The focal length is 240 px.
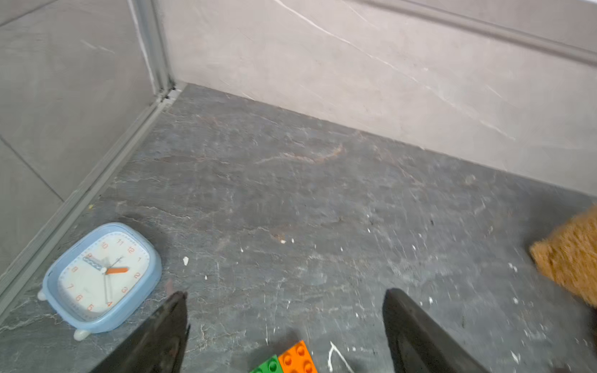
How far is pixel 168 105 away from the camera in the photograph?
47.3 cm

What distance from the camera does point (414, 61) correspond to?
0.41 meters

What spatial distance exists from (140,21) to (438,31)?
497mm

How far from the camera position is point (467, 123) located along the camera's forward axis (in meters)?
0.48

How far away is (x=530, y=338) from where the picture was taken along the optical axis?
1.168ft

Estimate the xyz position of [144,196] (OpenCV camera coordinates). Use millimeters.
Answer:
(-227, 12, 346)

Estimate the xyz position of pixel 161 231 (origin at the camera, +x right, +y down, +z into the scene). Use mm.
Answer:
(-187, 56, 326)

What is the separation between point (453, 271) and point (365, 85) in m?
0.32

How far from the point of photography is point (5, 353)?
23.4 centimetres

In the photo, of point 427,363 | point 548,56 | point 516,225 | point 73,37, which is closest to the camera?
point 427,363

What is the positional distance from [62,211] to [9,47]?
0.20m

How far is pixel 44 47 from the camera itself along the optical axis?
0.882 feet

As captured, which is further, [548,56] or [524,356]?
[548,56]

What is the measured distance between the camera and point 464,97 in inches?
17.50

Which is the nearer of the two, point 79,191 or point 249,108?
point 79,191

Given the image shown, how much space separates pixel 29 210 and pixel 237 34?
1.287ft

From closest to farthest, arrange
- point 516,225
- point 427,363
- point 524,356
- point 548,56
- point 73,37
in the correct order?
point 427,363, point 73,37, point 524,356, point 548,56, point 516,225

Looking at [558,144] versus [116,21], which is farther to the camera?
[558,144]

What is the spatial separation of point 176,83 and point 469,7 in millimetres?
540

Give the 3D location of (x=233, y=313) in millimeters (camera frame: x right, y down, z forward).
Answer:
(-78, 140, 294)

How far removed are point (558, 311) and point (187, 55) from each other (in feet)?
2.41

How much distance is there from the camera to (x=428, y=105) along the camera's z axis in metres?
0.46

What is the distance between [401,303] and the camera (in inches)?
3.34
